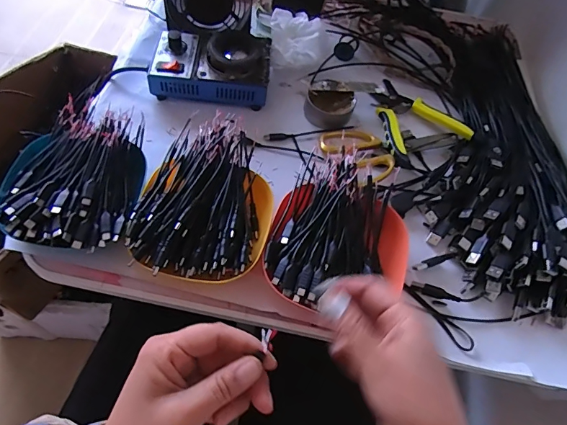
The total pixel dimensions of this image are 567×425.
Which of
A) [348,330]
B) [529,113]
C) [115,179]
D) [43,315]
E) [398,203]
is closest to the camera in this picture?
[348,330]

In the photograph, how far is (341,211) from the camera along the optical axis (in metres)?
0.411

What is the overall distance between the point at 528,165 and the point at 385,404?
1.228 ft

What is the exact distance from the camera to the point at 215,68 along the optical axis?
0.505 m

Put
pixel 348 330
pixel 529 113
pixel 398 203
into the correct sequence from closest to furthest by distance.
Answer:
pixel 348 330 < pixel 398 203 < pixel 529 113

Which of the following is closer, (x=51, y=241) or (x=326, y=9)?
(x=51, y=241)

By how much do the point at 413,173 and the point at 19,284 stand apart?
1.788ft

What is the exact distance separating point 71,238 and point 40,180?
7.4cm

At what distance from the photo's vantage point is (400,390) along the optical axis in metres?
0.262

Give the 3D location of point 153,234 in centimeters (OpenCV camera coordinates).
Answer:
(-12.3, 2.1, 37.4)

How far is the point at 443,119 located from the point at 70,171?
1.491 ft

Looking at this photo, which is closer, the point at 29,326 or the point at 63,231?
the point at 63,231

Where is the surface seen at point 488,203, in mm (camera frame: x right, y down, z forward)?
(224, -10, 459)

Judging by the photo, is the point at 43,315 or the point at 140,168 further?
the point at 43,315

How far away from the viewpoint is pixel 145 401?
0.801 ft

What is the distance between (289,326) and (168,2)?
0.445 metres

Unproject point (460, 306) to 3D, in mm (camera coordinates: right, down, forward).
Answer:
(179, 95, 423)

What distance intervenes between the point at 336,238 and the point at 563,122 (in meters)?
0.365

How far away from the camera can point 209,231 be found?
0.385 m

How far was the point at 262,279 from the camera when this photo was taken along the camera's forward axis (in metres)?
0.395

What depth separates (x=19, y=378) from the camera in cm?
79.6

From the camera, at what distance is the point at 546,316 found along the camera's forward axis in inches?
16.61

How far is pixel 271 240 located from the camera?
400 millimetres
